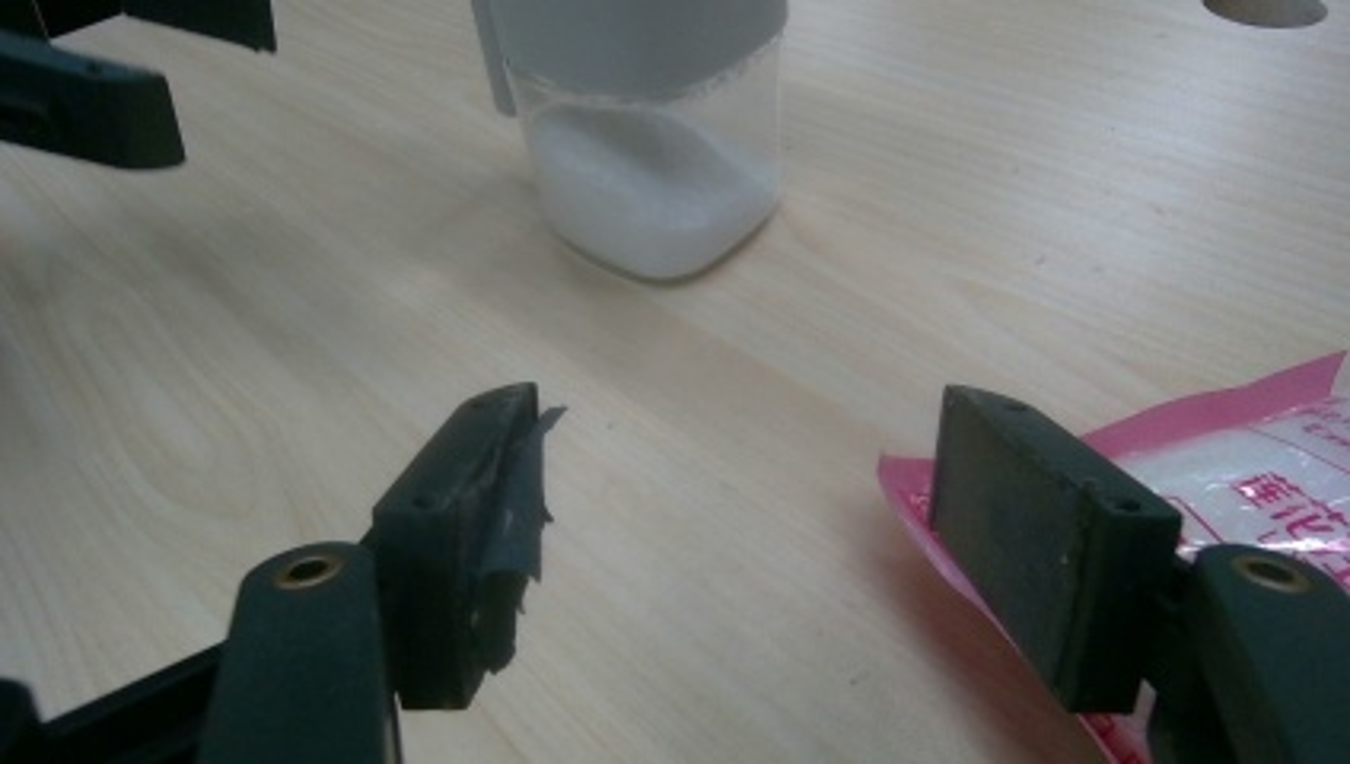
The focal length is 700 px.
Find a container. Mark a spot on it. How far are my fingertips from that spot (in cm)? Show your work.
Where the fingertips would meet: pixel (728, 422), depth: about 11.2 cm
Container: pixel (635, 81), depth: about 17.7 cm
Ahead = object depth - fingertip depth = 17.7 - 11.2 = 6.5 cm
Right of the fingertips: about -1.9 cm
Down from the fingertips: about -8.4 cm
Total distance = sqrt(ahead^2 + right^2 + down^2) = sqrt(6.5^2 + (-1.9)^2 + (-8.4)^2) = 10.8 cm
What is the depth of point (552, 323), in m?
0.23
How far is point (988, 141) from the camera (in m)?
0.27
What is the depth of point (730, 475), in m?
0.18
